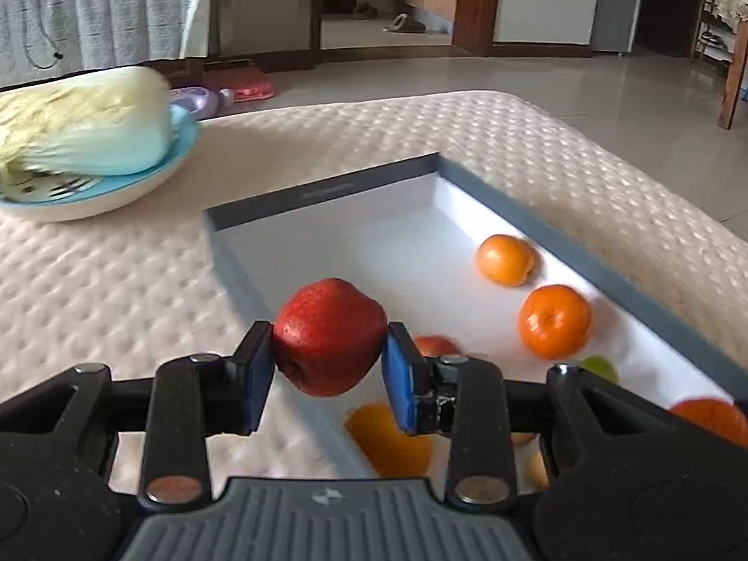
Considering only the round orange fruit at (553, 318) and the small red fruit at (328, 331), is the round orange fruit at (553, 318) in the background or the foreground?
The background
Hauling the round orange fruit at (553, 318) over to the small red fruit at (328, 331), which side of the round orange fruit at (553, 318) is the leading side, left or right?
Left
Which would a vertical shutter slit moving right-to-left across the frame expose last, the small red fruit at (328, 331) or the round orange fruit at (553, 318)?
The small red fruit
